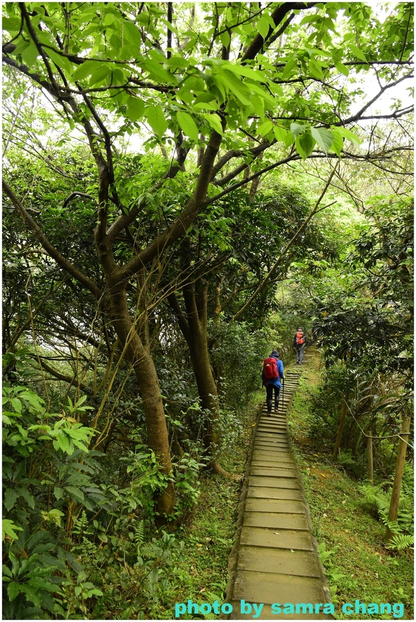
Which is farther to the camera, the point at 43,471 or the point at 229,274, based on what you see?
the point at 229,274

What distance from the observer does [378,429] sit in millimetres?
7512

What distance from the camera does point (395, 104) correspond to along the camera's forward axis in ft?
12.9

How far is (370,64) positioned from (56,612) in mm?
5214

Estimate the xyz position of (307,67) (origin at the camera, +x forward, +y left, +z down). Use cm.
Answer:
(233, -66, -160)

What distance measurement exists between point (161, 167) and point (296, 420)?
757 cm

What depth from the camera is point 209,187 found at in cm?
347

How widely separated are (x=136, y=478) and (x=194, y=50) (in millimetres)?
4776

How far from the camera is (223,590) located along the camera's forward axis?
3418 millimetres

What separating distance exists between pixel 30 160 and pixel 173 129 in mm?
4343

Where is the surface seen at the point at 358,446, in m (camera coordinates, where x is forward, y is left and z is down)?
(7.26, -3.09, 2.77)

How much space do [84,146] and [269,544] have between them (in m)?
6.63

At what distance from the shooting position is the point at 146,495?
378cm

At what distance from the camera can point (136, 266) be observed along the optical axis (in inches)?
141

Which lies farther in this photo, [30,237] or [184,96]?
[30,237]

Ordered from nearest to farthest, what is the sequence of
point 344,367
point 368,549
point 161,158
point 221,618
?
1. point 221,618
2. point 161,158
3. point 368,549
4. point 344,367

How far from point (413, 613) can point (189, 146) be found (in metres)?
5.25

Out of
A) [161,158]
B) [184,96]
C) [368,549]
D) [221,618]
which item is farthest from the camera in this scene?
[368,549]

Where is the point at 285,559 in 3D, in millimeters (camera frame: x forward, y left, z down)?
(3686, -804, 2586)

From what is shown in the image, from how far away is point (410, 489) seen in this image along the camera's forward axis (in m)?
6.13

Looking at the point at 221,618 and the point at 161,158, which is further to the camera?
the point at 161,158

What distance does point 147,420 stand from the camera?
3.93 metres

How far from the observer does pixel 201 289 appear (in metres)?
5.79
